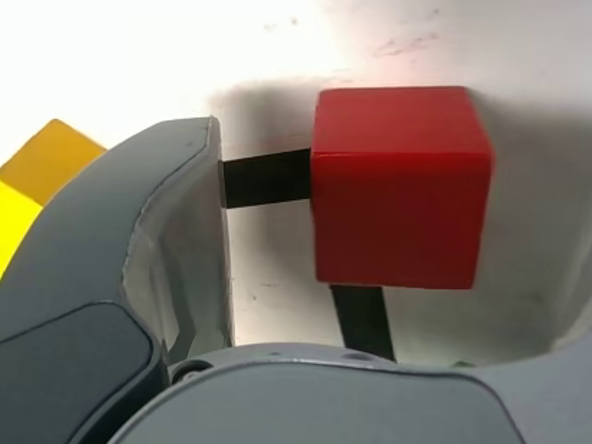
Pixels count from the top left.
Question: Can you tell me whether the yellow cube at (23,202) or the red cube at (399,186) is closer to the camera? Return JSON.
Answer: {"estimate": "red cube"}

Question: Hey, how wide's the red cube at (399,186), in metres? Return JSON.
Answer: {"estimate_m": 0.038}

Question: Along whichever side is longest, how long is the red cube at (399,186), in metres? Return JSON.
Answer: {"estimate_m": 0.054}

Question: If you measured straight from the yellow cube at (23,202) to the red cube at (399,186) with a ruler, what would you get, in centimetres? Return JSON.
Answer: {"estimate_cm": 10.2}

